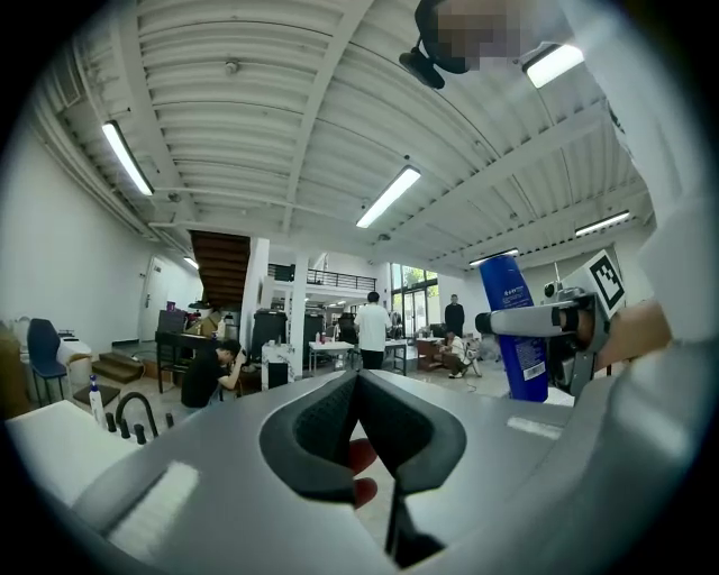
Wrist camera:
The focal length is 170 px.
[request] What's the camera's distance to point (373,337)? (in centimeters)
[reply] Looks like 246.4 cm.
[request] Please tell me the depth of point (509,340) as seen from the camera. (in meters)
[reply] It's about 0.155 m away.
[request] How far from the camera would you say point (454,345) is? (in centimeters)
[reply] That's 324.7 cm.
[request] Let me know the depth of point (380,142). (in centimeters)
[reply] I'd say 136.9 cm.
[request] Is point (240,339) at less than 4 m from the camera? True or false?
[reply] true
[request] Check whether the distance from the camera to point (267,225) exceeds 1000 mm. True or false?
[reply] true
